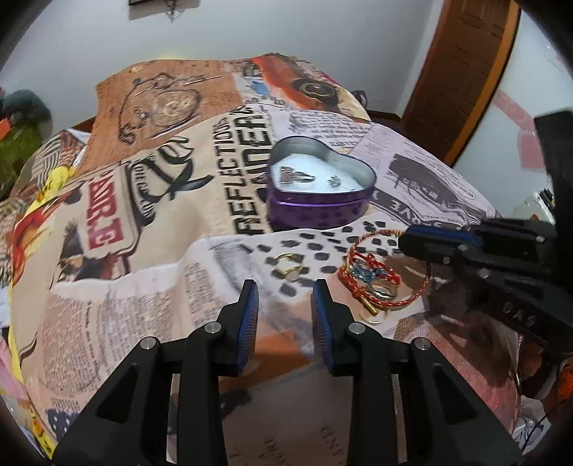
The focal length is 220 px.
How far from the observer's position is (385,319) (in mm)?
117

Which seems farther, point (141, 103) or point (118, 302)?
point (141, 103)

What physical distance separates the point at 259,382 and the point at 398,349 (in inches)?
2.64

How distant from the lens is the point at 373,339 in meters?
0.068

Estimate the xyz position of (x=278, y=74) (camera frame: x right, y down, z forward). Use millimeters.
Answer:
(-28, -509, 584)

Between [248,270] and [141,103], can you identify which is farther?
[141,103]

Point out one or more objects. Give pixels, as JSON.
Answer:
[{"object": "loose gold ring", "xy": [288, 267]}, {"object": "red-and-gold bangle", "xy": [387, 269]}]

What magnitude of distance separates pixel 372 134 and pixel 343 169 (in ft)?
0.529

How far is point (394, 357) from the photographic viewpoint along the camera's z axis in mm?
64

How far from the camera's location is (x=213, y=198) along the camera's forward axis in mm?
173

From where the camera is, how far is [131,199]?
0.602ft

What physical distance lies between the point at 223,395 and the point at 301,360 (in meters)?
0.045

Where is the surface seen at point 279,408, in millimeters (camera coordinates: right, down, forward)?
(-4, 84, 79)

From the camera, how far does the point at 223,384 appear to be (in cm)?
8.6

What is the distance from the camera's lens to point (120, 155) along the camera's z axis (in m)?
0.335

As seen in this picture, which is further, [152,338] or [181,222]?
[181,222]

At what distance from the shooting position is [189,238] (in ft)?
0.483

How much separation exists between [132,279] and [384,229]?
21.2cm
